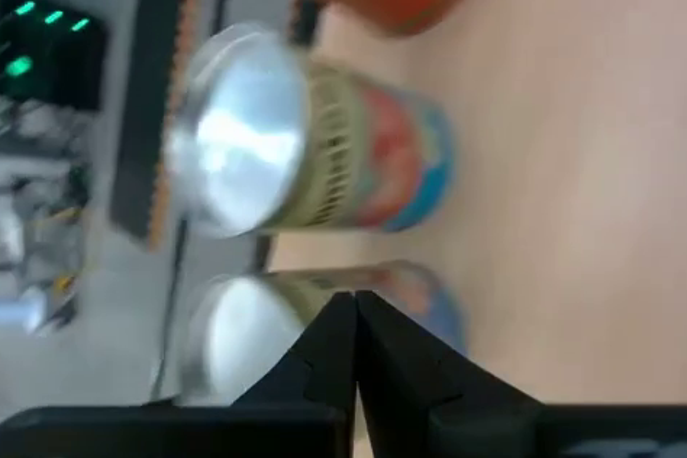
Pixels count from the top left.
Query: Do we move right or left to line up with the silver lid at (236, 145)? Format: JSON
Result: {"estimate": "left"}
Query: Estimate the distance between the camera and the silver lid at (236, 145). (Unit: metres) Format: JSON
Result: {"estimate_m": 0.155}
